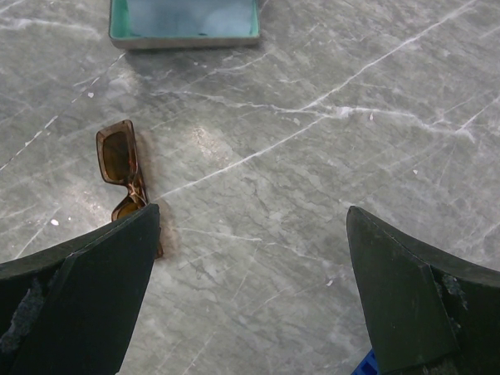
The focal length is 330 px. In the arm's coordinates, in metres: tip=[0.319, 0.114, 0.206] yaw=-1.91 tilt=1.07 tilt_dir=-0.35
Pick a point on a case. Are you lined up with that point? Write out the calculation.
Case: at (120, 32)
Where the gripper would land if it went straight down: (255, 228)
Error right in the picture ~ -0.150 m
Error up in the picture ~ 0.209 m
Picture right, in the arm's axes = (cos(yaw), sin(yaw)) = (cos(-1.91), sin(-1.91)) = (-0.333, -0.943)
Picture up, in the arm's axes = (-sin(yaw), cos(yaw)) = (0.943, -0.333)
Move = error right * picture right + error up * picture up = -0.150 * (-0.333, -0.943) + 0.209 * (0.943, -0.333) = (0.247, 0.072) m
Target = tip + move = (0.319, 0.114) + (0.247, 0.072) = (0.566, 0.186) m
Distance to move = sqrt(0.247**2 + 0.072**2) = 0.257 m
Lined up (within 0.02 m)? 0.257 >= 0.02, so no
